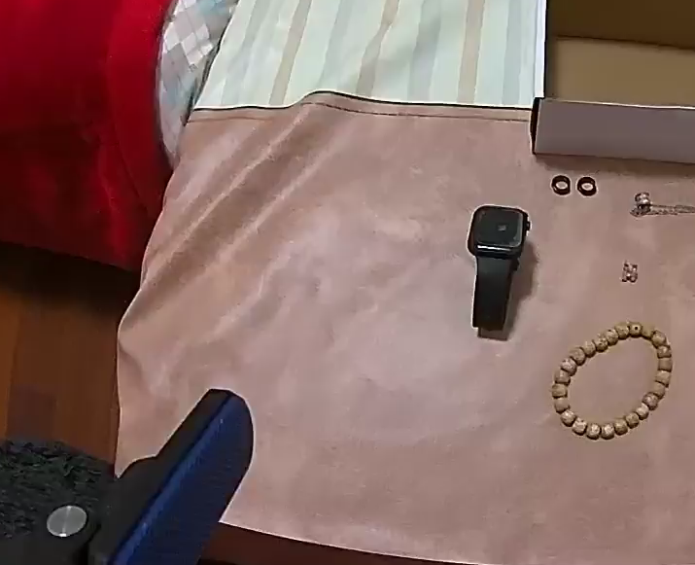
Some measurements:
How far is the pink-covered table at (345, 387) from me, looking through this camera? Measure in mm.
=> about 385 millimetres
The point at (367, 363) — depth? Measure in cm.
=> about 38.7 centimetres
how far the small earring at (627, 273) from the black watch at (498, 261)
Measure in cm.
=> about 9.7 centimetres
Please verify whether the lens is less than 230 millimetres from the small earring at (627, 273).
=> no
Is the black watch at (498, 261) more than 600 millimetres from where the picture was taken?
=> no
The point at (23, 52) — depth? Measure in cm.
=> about 50.3 centimetres
